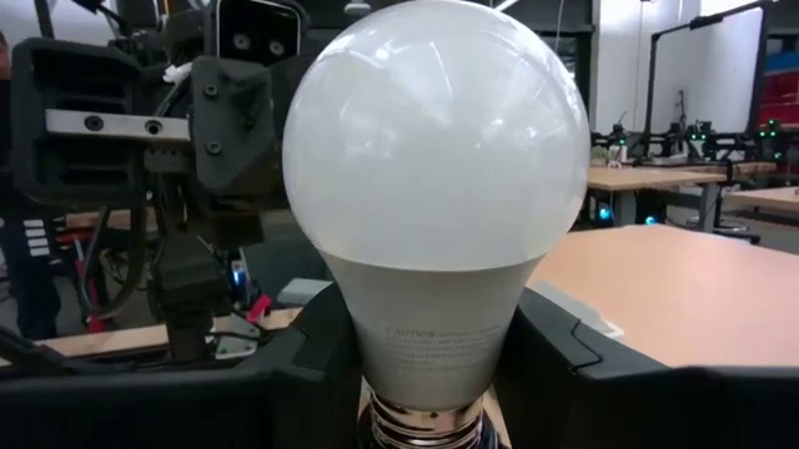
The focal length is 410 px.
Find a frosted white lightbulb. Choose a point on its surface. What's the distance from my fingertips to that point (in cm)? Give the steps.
Where the fingertips would meet: at (437, 289), depth ≈ 10.9 cm
Frosted white lightbulb: at (435, 187), depth ≈ 6.0 cm
Forward = object depth − fingertip depth = 6.0 − 10.9 = -4.9 cm
Right of the fingertips ≈ -0.5 cm
Down from the fingertips ≈ -2.3 cm
Distance = √(forward² + right² + down²) = √((-4.9)² + (-0.5)² + (-2.3)²) = 5.4 cm
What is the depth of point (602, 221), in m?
3.13
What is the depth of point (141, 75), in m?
0.18
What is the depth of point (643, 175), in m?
2.38
